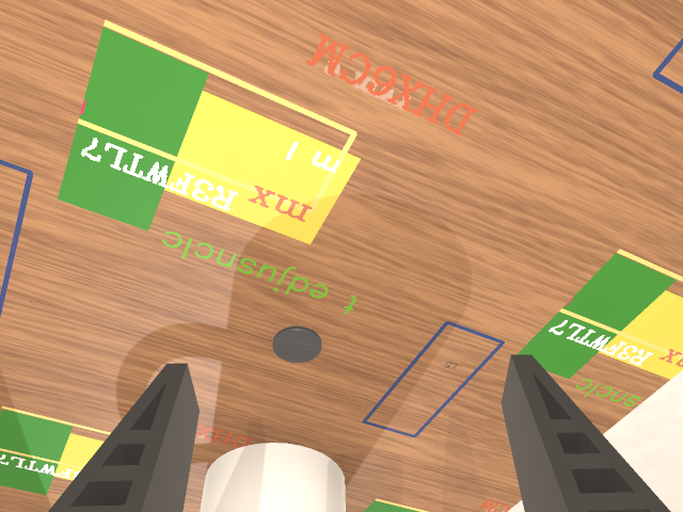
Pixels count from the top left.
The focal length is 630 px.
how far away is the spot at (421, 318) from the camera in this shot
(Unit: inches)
Roughly 9.4 in from the viewpoint.
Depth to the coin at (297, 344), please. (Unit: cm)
The depth is 24.3 cm.
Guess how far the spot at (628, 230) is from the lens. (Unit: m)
It's roughly 0.215 m from the lens.
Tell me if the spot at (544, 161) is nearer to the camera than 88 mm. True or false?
false
